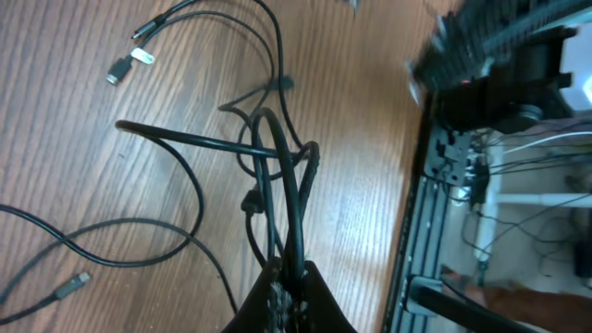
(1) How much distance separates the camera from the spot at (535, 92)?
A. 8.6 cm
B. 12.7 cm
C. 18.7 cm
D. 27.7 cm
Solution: D
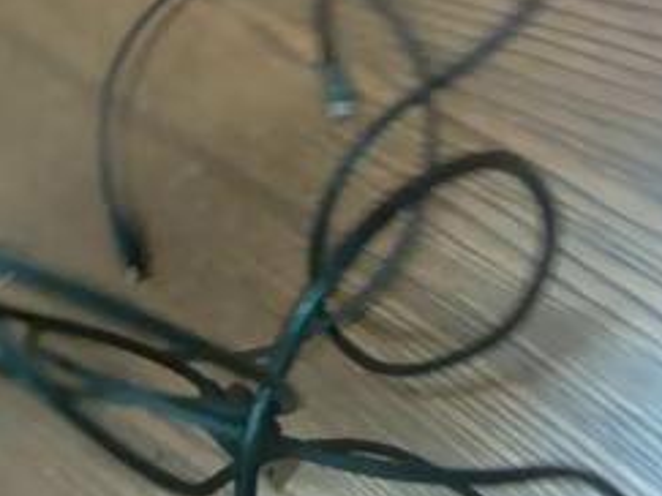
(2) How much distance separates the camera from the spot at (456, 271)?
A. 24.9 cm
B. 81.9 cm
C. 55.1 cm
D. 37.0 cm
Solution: D
